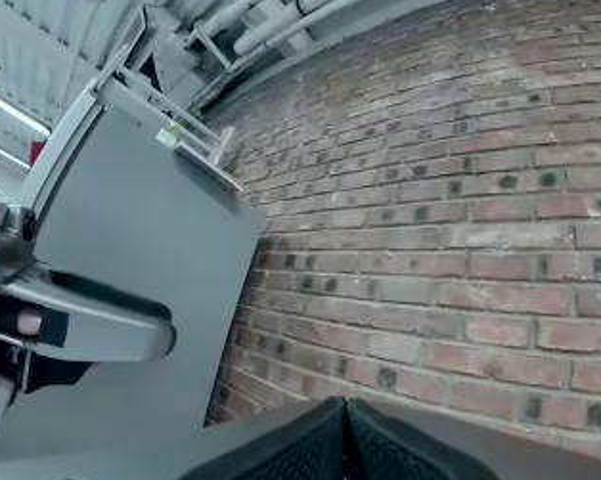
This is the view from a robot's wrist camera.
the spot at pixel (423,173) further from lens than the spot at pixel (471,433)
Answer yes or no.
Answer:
yes
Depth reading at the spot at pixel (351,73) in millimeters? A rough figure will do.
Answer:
About 1045mm.
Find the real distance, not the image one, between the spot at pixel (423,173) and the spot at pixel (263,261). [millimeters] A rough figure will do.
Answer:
522mm
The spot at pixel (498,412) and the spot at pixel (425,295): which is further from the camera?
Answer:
The spot at pixel (425,295) is the farther one.
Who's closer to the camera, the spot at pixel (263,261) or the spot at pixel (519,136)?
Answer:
The spot at pixel (519,136) is in front.
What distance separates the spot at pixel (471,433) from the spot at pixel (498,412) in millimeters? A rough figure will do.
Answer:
I'd say 425mm.
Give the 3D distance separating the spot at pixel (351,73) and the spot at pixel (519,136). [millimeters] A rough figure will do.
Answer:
I'd say 750mm.
